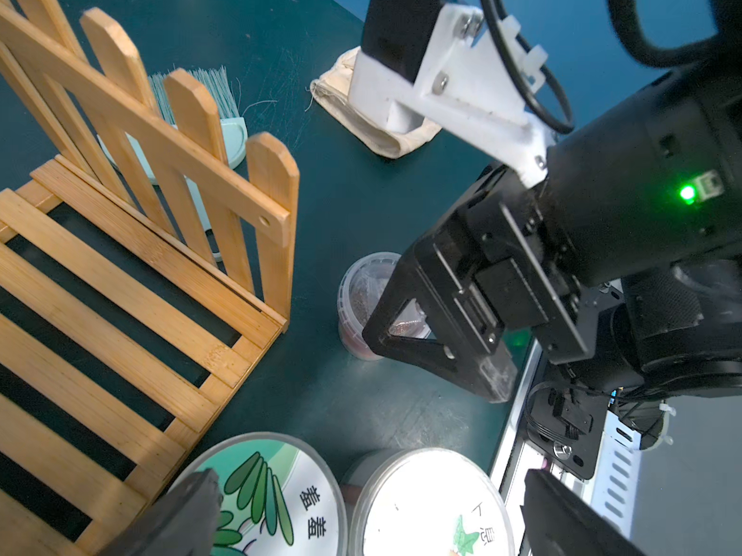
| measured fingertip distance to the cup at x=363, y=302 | 12.1 cm |
